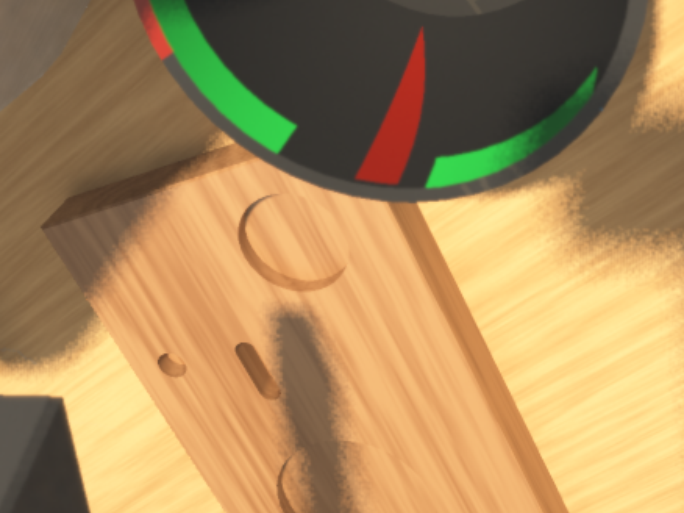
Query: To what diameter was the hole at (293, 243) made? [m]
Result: 0.02 m
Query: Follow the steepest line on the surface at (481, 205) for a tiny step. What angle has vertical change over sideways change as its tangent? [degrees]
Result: 0°
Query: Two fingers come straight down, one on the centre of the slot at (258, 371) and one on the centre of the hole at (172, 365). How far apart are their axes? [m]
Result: 0.02 m
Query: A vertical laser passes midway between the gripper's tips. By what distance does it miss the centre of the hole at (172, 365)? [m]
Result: 0.10 m
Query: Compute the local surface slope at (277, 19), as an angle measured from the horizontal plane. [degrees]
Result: 79°
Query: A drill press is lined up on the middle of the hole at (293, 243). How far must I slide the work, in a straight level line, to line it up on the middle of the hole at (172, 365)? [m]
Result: 0.04 m
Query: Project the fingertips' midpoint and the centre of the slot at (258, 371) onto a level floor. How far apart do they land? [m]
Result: 0.08 m
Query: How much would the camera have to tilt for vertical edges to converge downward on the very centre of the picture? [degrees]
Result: 37°
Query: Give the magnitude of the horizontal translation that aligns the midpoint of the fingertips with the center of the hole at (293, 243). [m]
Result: 0.06 m
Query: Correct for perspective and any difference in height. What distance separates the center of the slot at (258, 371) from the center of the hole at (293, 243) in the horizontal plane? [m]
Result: 0.03 m
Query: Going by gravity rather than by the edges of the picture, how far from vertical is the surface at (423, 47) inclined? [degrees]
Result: 17°
